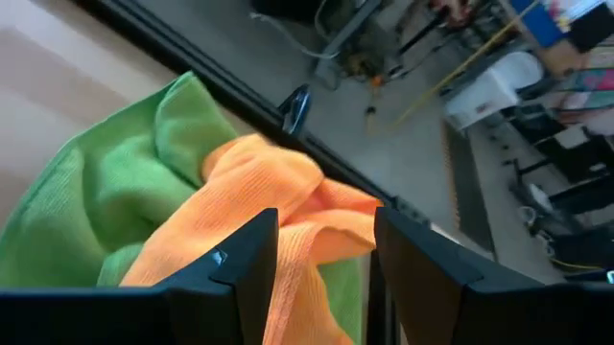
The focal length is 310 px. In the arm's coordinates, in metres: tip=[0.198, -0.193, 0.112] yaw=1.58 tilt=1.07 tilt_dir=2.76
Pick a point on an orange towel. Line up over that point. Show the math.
Orange towel: pixel (261, 176)
Spot straight below the gripper: (204, 293)
Gap right in the image ≈ 0.002 m
Gap up in the image ≈ 0.055 m
Image right, in the arm's axes = (cos(yaw), sin(yaw)) = (cos(1.58), sin(1.58)) = (-0.009, 1.000)
Image up, in the arm's axes = (-sin(yaw), cos(yaw)) = (-1.000, -0.009)
Move = gap right × image right + gap up × image up = 0.002 × (-0.009, 1.000) + 0.055 × (-1.000, -0.009) = (-0.055, 0.002) m
Target = tip + move = (0.198, -0.193) + (-0.055, 0.002) = (0.143, -0.191) m
Length of the move = √((-0.055)² + 0.002²) = 0.055 m
Already lined up (within 0.02 m)? 0.055 ≥ 0.02, so no
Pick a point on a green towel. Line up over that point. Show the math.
Green towel: pixel (120, 177)
Spot straight below the gripper: (204, 293)
Gap right in the image ≈ -0.069 m
Gap up in the image ≈ 0.054 m
Image right, in the arm's axes = (cos(yaw), sin(yaw)) = (cos(1.58), sin(1.58)) = (-0.009, 1.000)
Image up, in the arm's axes = (-sin(yaw), cos(yaw)) = (-1.000, -0.009)
Move = gap right × image right + gap up × image up = -0.069 × (-0.009, 1.000) + 0.054 × (-1.000, -0.009) = (-0.053, -0.069) m
Target = tip + move = (0.198, -0.193) + (-0.053, -0.069) = (0.145, -0.262) m
Length of the move = √((-0.053)² + (-0.069)²) = 0.087 m
Already lined up (within 0.02 m)? 0.087 ≥ 0.02, so no
